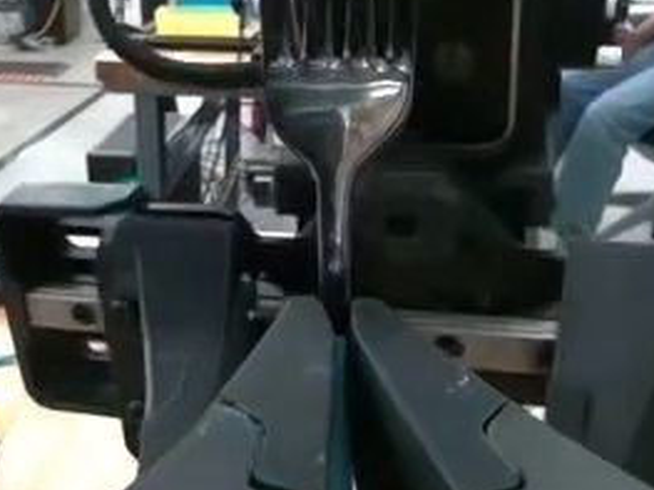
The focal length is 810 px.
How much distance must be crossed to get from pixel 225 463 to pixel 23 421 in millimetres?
485

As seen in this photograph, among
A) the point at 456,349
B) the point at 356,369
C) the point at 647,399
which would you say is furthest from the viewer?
the point at 456,349

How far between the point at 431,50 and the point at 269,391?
0.106 m

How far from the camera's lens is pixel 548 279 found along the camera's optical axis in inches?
6.78

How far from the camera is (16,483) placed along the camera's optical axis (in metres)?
0.451

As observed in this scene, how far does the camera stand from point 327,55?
0.110 metres

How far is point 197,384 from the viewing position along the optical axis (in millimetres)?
143

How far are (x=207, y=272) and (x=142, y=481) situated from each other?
9.4 centimetres

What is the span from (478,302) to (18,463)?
0.379m

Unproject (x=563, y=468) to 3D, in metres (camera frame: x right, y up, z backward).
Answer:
(0.018, -0.017, -0.065)

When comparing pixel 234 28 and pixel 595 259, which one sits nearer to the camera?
pixel 595 259

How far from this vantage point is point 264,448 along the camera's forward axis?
0.218 feet

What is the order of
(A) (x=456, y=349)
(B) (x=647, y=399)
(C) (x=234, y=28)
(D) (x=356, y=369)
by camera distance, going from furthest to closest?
(C) (x=234, y=28)
(A) (x=456, y=349)
(B) (x=647, y=399)
(D) (x=356, y=369)

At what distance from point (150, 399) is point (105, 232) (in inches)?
1.66

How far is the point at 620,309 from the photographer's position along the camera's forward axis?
0.478ft

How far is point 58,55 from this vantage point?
17.179 feet

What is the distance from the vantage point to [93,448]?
0.484 meters

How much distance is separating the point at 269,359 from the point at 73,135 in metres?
3.982

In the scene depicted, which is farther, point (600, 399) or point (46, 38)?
point (46, 38)

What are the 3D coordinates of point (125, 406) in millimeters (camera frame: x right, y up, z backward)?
(-45, -36, -178)

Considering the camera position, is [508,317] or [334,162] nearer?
[334,162]

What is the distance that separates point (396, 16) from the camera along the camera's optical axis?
0.113 metres

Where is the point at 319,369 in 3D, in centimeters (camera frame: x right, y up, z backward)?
(-0.1, -1.3, -8.3)
